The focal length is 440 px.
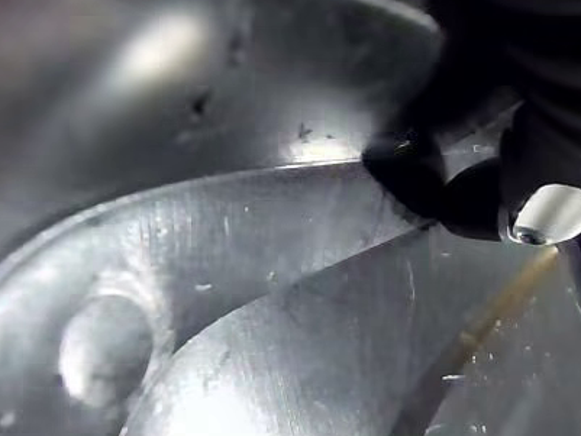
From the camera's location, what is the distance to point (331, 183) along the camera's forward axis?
0.316ft

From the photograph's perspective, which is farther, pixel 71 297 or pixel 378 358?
pixel 378 358

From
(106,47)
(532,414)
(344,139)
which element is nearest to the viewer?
(106,47)

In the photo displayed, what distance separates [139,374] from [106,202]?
0.03 m

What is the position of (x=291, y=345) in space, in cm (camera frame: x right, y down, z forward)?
(0.0, 2.7, 9.1)

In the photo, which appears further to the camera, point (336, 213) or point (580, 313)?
point (580, 313)

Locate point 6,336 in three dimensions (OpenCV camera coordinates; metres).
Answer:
(-0.040, 0.017, 0.070)

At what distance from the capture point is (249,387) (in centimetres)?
8.5

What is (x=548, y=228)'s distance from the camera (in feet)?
0.28

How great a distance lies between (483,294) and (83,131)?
112 millimetres

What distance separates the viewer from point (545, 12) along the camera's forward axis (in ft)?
0.18

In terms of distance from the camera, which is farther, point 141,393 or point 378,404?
point 378,404

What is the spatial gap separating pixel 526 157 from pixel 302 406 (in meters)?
0.07

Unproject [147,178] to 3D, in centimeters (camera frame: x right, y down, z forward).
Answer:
(-2.4, -0.6, 7.9)

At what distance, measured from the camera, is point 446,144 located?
11.3 centimetres

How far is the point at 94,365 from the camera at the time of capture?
0.245 feet

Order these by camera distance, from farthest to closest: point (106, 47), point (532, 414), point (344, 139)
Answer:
point (532, 414), point (344, 139), point (106, 47)

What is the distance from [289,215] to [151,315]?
31 mm

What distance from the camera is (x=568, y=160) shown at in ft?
0.23

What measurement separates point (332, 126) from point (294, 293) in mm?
36

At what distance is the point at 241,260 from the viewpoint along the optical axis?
0.284 ft

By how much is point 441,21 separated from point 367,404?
0.275 ft

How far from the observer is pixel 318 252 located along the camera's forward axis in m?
0.09
